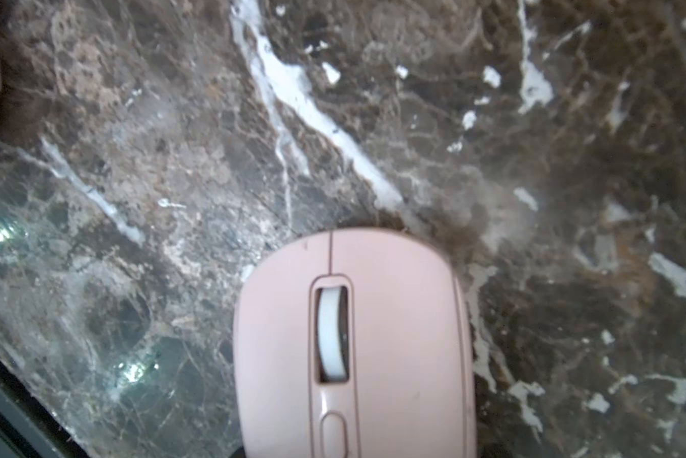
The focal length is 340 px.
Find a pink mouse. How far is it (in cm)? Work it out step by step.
Pixel: (353, 377)
Edge pixels: (239, 413), (474, 397)
Size in the image = sqrt((474 - 239)^2 + (413 - 397)^2) = 236 px
True size: about 5.5 cm
Depth = focal length * true size / size in the image = 340 * 5.5 / 236 = 7.9 cm
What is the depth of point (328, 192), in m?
0.098
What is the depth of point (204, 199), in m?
0.106
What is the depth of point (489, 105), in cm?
8.6
